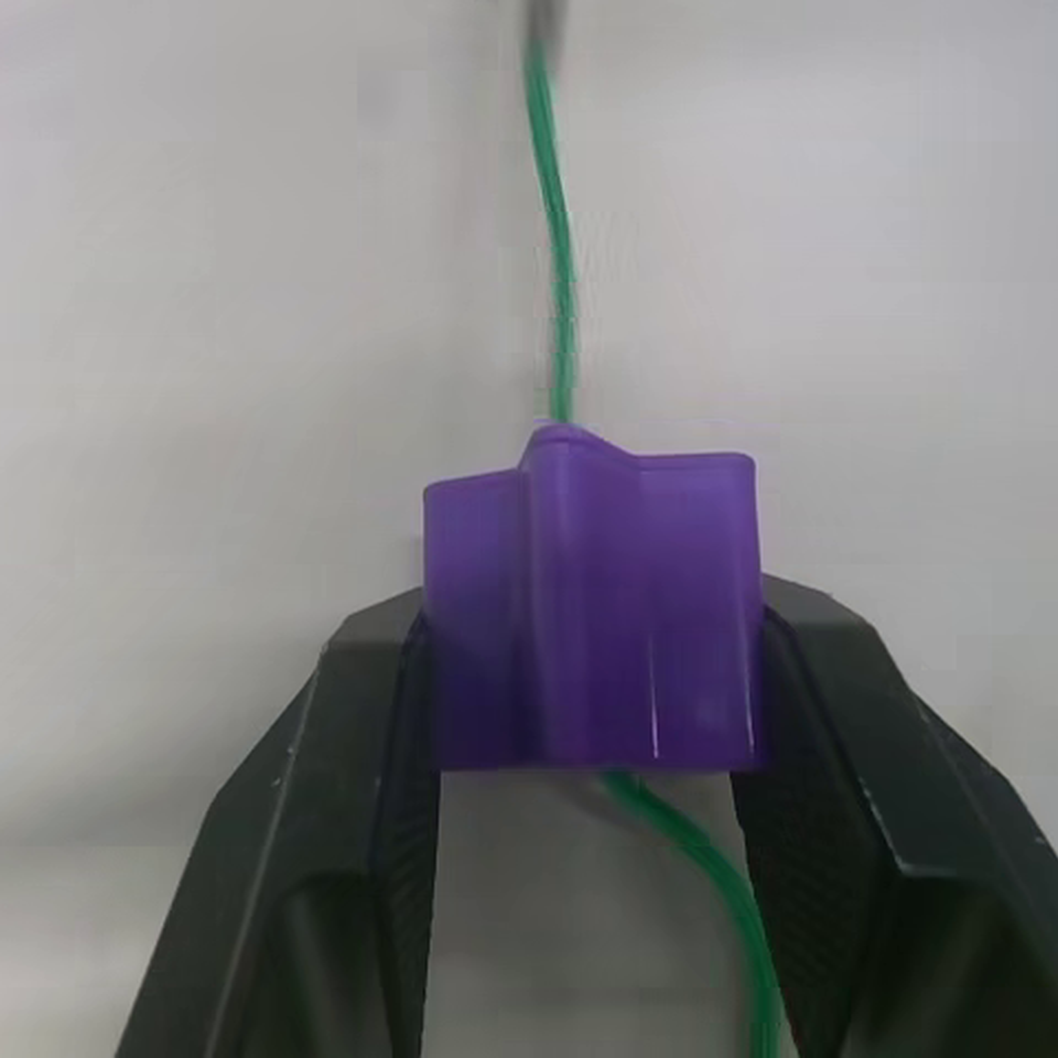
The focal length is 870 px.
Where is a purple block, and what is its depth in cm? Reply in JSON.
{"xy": [594, 578], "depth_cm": 7.7}
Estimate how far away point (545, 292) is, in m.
0.112
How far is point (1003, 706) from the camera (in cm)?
9.6
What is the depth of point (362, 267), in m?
0.116
